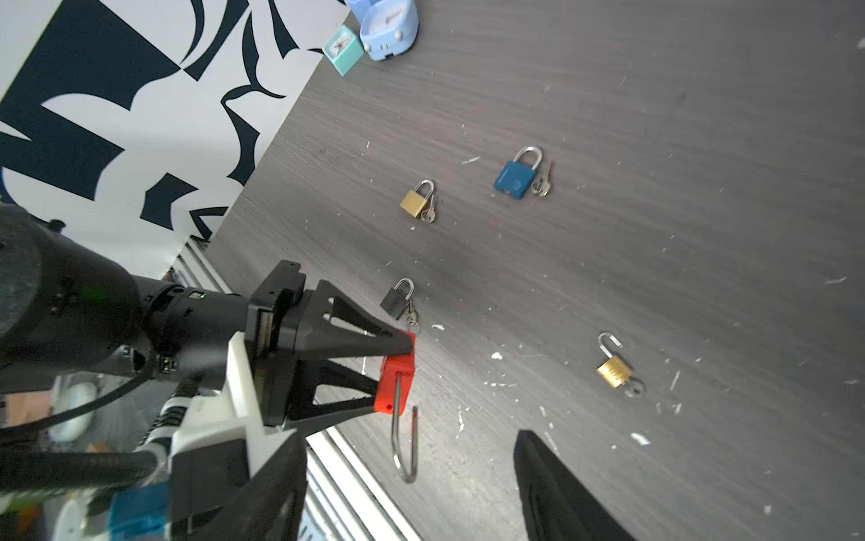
Prompt: If the gripper slid straight sideways into the blue padlock at <515, 179>, which side of the blue padlock at <515, 179>, as the camera sees it, would not take the hit, left or right?
Response: right

Prompt: If a horizontal line swept down the image from its top edge, which would it touch first, the larger brass padlock at <617, 373> or the blue padlock at <515, 179>?
Response: the blue padlock

Prompt: Which object has less sideways clearance from the picture's left border, the larger brass padlock at <617, 373> or the red padlock at <398, 363>?
Response: the red padlock

Prompt: If this scene were split into depth-ordered layers for compositing, would the layer for the red padlock at <398, 363> sit below the layer for the blue padlock at <515, 179>?
Response: no

Prompt: Counting objects from the left edge of the photo, would the larger brass padlock at <617, 373> be counted before the red padlock at <398, 363>?
Response: no

Prompt: If a torch held at the camera lights two identical objects, which ends up lit more weakly, the blue padlock at <515, 179> or the red padlock at <398, 363>?
Response: the blue padlock

